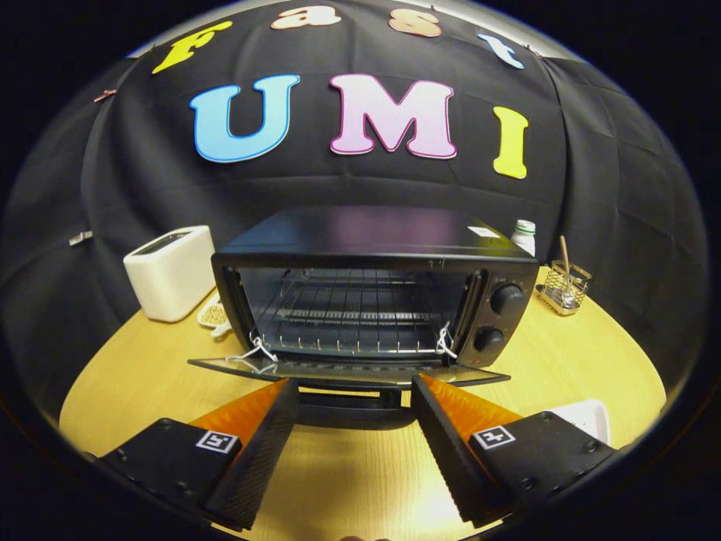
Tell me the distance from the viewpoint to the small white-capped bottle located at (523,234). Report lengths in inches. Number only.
14.7
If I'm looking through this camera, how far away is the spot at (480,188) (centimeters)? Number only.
68.3
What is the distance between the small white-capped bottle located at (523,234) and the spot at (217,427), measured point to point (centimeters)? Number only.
49.5
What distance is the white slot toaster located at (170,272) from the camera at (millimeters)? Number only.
352
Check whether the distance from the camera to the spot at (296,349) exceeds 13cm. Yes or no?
Yes.
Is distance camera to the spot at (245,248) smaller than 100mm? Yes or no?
No.
